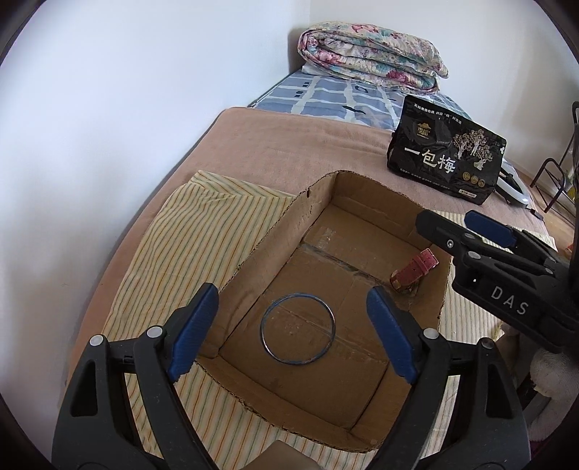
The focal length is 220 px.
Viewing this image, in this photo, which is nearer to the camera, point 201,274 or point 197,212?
point 201,274

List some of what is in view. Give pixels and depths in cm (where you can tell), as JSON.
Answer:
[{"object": "thin blue bangle", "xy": [297, 328]}, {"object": "striped cloth", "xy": [203, 231], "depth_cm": 27.4}, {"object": "open cardboard box", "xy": [274, 224]}, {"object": "red watch", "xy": [414, 269], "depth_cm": 19.0}, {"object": "folded floral quilt", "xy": [372, 54], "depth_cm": 74.7}, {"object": "brown blanket", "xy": [289, 144], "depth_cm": 41.9}]

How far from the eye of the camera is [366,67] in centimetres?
80.0

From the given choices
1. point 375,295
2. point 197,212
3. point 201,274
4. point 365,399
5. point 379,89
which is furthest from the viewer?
point 379,89

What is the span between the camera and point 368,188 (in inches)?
10.34

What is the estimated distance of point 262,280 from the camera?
21.8 cm

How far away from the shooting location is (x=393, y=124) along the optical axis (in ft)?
1.81

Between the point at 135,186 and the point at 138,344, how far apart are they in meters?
0.32

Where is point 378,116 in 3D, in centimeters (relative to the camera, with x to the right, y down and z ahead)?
(26.1, -33.1, 56.7)

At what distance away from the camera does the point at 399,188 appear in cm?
35.1

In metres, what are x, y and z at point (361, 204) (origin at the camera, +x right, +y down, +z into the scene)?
(0.093, -0.031, 0.284)

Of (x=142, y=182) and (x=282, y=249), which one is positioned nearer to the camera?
(x=282, y=249)

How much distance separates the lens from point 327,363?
182mm

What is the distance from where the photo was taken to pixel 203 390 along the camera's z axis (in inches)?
6.40

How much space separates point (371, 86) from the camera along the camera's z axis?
82.8 cm

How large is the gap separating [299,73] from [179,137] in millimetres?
836

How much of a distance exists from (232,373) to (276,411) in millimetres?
54

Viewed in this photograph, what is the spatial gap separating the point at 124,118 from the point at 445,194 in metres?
0.56
